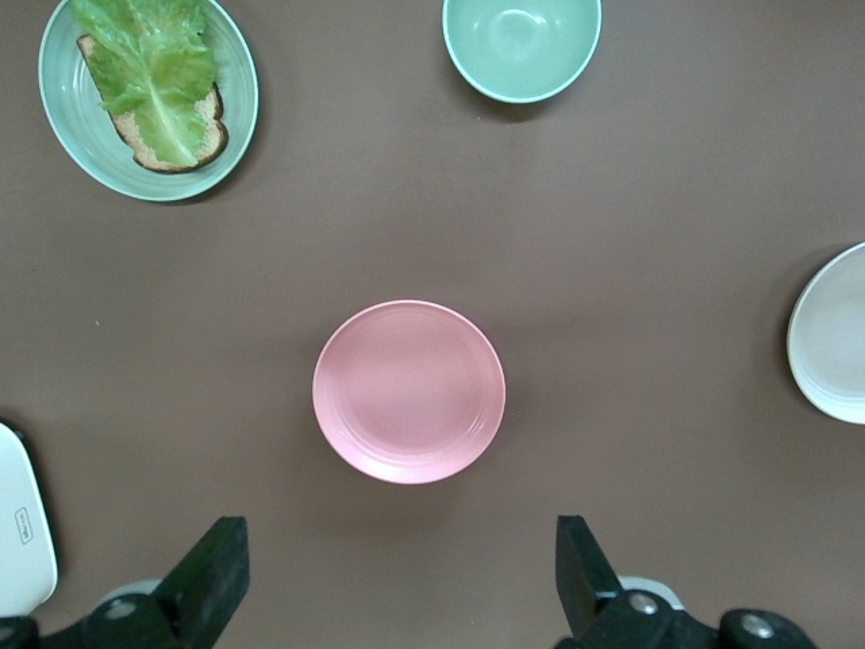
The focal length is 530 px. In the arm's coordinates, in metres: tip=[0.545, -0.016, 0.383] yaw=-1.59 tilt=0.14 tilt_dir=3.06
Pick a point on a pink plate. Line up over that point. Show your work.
Pink plate: pixel (410, 377)
Where the gripper would land: (429, 306)
Gap right in the image ≈ -0.022 m
Gap up in the image ≈ -0.078 m
Image right, in the arm's axes = (cos(yaw), sin(yaw)) = (cos(-1.59), sin(-1.59)) = (-0.019, -1.000)
Image up, in the arm's axes = (-sin(yaw), cos(yaw)) = (1.000, -0.019)
Move = gap right × image right + gap up × image up = -0.022 × (-0.019, -1.000) + (-0.078) × (1.000, -0.019) = (-0.078, 0.023) m
New position = tip + move = (0.545, -0.016) + (-0.078, 0.023) = (0.467, 0.007) m
Length of the move = √((-0.078)² + 0.023²) = 0.081 m
Lined up already (within 0.02 m)? 0.081 ≥ 0.02, so no
